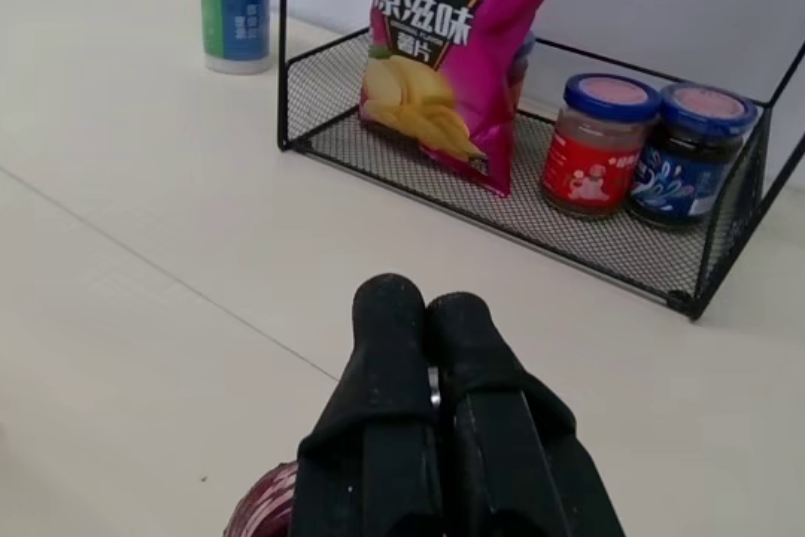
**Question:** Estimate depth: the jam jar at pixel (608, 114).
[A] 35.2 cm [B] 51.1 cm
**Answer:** A

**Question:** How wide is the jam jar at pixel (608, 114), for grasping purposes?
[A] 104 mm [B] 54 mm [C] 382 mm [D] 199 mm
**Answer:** B

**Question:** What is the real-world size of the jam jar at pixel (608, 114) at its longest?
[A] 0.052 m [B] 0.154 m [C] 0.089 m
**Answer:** C

